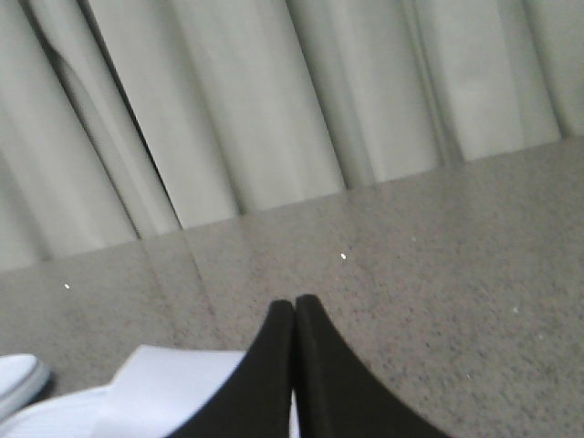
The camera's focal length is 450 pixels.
finger alignment to the slipper at (156, 391): Left 0.08 m, down 0.11 m
the slipper at (156, 391) forward distance from tips along the gripper's pointing direction: 0.10 m
